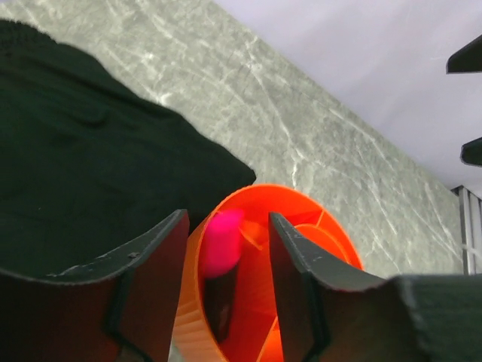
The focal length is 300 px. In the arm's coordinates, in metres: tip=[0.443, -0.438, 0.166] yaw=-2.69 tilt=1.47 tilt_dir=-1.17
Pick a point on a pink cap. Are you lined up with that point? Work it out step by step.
Pink cap: pixel (221, 241)
Going straight down, the gripper lands at: (201, 246)
Error right in the image ~ 0.012 m
Error up in the image ~ 0.003 m
Image right, in the arm's axes = (cos(yaw), sin(yaw)) = (cos(-2.69), sin(-2.69)) = (-0.900, -0.436)
Image up, in the arm's axes = (-sin(yaw), cos(yaw)) = (0.436, -0.900)
Move = error right * image right + error up * image up = 0.012 * (-0.900, -0.436) + 0.003 * (0.436, -0.900) = (-0.009, -0.008) m
Target = tip + move = (0.443, -0.438) + (-0.009, -0.008) = (0.434, -0.446) m
Length of the move = sqrt((-0.009)**2 + (-0.008)**2) = 0.012 m
Lined up (within 0.02 m)? 0.012 < 0.02, so yes
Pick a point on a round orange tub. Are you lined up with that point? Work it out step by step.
Round orange tub: pixel (253, 341)
Going straight down, the gripper lands at: (201, 246)
Error right in the image ~ 0.039 m
Error up in the image ~ -0.050 m
Image right, in the arm's axes = (cos(yaw), sin(yaw)) = (cos(-2.69), sin(-2.69)) = (-0.900, -0.436)
Image up, in the arm's axes = (-sin(yaw), cos(yaw)) = (0.436, -0.900)
Move = error right * image right + error up * image up = 0.039 * (-0.900, -0.436) + (-0.050) * (0.436, -0.900) = (-0.057, 0.028) m
Target = tip + move = (0.443, -0.438) + (-0.057, 0.028) = (0.386, -0.410) m
Length of the move = sqrt((-0.057)**2 + 0.028**2) = 0.064 m
Lined up (within 0.02 m)? 0.064 >= 0.02, so no
